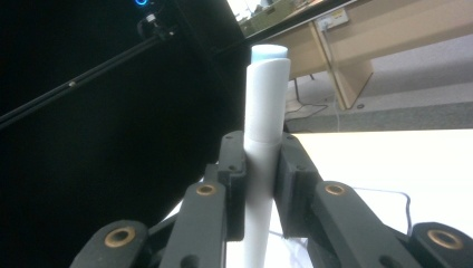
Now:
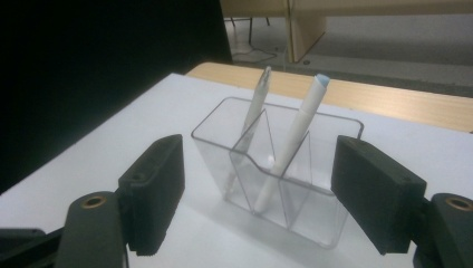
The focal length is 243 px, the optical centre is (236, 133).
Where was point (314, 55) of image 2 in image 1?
[366, 97]
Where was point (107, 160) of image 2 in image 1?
hidden
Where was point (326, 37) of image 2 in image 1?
[375, 77]
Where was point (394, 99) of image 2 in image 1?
[461, 142]
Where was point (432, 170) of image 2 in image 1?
out of view
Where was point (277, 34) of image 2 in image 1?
[323, 85]
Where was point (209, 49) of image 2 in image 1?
hidden
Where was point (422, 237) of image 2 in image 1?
on the gripper
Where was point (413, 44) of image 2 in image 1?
out of view
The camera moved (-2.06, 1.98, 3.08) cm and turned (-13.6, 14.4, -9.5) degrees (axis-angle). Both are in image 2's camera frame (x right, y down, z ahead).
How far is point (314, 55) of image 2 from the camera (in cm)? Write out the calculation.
Match in image 1: (366, 97)
Lens distortion: small
Without the rotation = (366, 97) rotated by (13.6, -14.4, 9.5) degrees = (308, 58)
Shift in x = 308 - 314 = -6 px, too small to triangulate
Depth ~ 184.1 cm
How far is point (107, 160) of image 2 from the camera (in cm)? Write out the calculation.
Match in image 1: hidden, so can't triangulate
Depth ~ 37.7 cm
